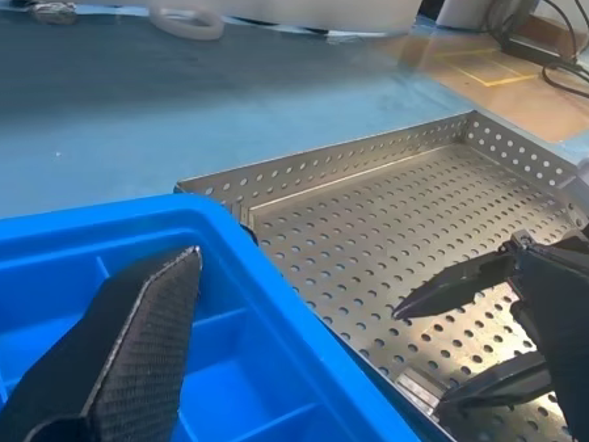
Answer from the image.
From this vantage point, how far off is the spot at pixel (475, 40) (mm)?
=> 1046 millimeters
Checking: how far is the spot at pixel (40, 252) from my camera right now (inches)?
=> 9.0 inches
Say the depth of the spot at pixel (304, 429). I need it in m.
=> 0.207 meters
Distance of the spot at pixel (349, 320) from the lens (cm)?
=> 30.5 centimeters
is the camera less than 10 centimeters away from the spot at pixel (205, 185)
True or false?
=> false
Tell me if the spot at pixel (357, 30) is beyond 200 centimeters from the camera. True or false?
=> false
